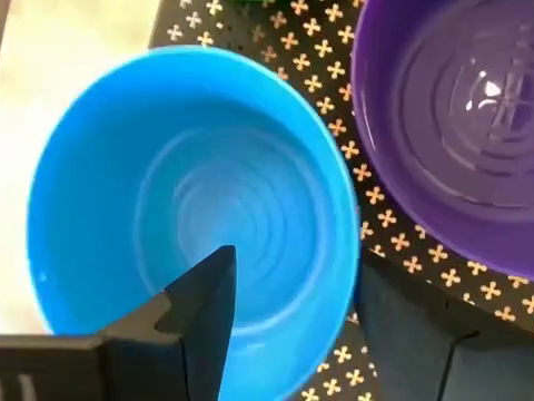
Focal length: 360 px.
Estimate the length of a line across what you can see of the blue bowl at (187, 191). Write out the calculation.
Actual size ≈ 10.2 cm
Opposite edges: (43, 152), (356, 279)
Apparent size = √((356 - 43)² + (279 - 152)²) = 338 px
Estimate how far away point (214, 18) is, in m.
0.165
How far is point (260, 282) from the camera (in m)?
0.141
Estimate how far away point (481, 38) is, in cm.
13.7
